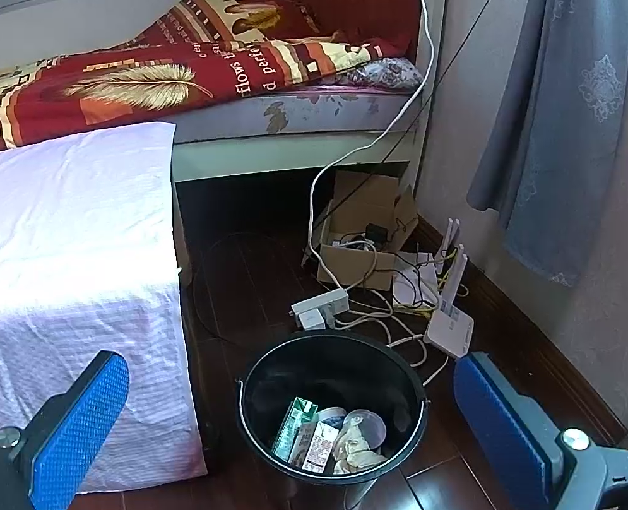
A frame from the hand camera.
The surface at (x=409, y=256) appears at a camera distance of 109 cm.
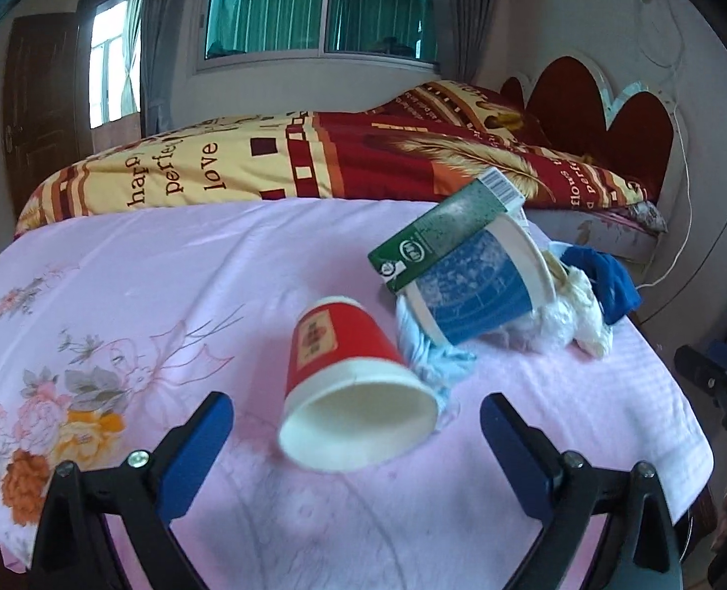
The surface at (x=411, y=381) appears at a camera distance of 12 cm.
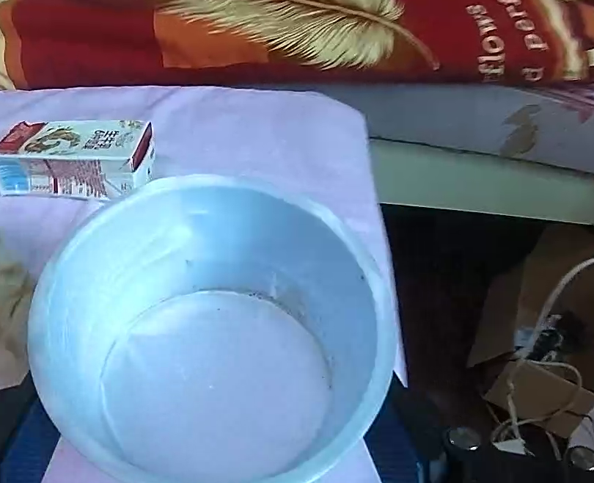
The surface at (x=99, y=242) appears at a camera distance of 11 cm.
